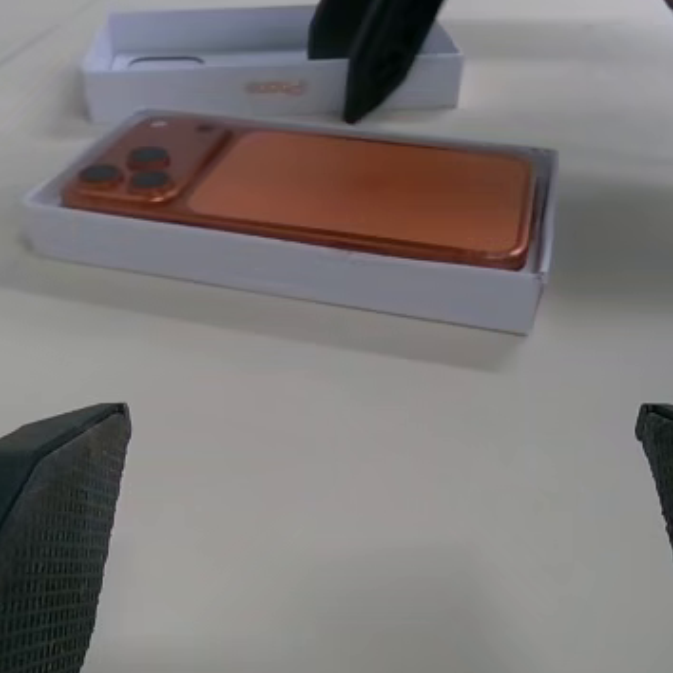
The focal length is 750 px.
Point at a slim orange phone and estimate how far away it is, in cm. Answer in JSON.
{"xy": [449, 206], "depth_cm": 24.6}
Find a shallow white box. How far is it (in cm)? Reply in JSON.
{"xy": [246, 75], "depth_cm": 33.8}
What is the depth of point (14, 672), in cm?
6.5
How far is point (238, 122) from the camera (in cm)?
29.6
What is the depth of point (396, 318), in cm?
22.8
